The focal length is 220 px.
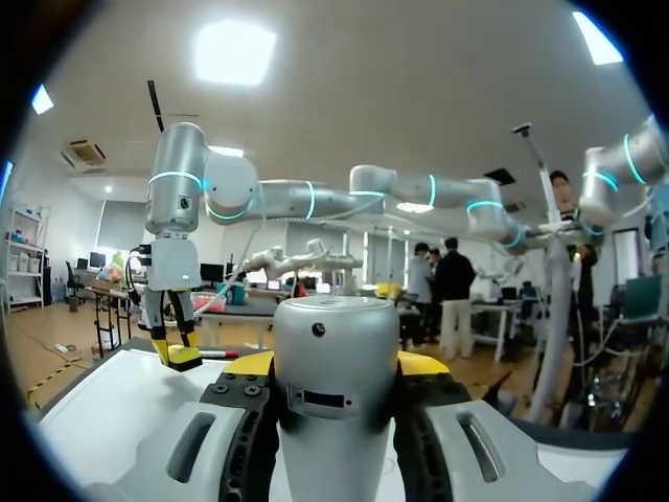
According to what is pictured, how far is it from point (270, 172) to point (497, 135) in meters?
3.261

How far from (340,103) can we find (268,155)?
1389 mm

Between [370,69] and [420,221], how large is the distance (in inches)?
153.55

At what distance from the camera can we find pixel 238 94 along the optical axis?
153.0 centimetres

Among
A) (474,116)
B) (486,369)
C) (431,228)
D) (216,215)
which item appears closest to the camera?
(216,215)

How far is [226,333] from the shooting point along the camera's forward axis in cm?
310.4

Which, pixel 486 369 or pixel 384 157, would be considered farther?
pixel 384 157

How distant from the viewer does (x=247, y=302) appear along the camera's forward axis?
183.5cm

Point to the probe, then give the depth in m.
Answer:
(335,378), 0.070 m

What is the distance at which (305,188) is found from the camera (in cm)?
50.2

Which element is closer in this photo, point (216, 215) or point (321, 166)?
point (216, 215)

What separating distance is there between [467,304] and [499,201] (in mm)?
2470

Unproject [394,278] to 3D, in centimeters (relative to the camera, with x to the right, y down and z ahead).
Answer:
(126.3, 45.8, 499.5)

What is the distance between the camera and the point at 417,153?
99.45 inches

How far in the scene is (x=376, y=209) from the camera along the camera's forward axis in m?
0.601

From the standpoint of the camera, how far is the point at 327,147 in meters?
2.601

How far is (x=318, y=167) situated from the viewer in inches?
122.72

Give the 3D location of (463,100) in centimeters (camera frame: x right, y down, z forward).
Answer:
(117.8, -150.4, 145.9)
